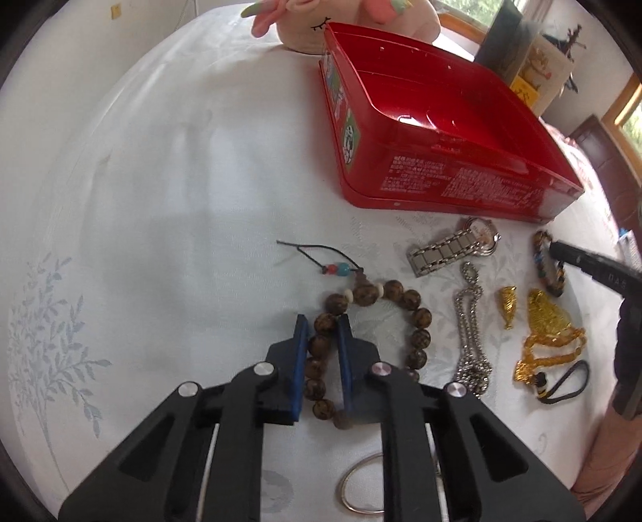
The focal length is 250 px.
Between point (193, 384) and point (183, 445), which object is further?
point (193, 384)

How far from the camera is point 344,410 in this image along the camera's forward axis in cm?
10.7

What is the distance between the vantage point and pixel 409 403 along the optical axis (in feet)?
0.200

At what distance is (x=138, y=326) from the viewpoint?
4.38 inches

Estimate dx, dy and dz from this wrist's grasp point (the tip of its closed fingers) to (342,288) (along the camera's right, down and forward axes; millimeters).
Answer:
(11, -22, 3)

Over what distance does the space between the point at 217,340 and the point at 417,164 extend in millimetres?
140

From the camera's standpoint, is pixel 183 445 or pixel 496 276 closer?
pixel 183 445

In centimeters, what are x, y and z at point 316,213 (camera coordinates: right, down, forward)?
(-0.3, -3.1, 14.9)

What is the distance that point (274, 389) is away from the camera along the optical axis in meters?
0.072

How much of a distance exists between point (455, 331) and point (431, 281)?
0.116ft

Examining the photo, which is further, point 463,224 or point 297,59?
point 297,59

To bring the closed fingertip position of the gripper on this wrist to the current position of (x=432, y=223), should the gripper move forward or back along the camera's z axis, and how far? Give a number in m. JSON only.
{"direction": "forward", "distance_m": 0.028}

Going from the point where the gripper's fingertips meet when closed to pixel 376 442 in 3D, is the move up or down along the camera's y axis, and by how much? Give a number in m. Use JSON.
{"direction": "down", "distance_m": 0.059}

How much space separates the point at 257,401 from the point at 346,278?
0.085 meters

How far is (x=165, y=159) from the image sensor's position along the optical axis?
15.6 cm

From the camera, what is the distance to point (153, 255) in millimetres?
127

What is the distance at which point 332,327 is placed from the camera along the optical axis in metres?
0.119

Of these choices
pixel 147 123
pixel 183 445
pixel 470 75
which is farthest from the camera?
pixel 470 75

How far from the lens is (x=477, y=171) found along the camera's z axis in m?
0.119

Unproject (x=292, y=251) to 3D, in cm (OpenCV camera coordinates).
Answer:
(-1.7, -0.7, 13.8)

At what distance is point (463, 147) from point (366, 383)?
0.394 feet

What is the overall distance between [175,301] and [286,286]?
6.4 cm

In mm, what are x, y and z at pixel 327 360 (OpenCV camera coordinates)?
(3, 49, 118)

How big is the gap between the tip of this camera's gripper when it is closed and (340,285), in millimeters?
26

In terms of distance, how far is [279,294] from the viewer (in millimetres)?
128

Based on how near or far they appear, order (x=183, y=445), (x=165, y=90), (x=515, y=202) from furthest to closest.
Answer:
(x=165, y=90)
(x=515, y=202)
(x=183, y=445)
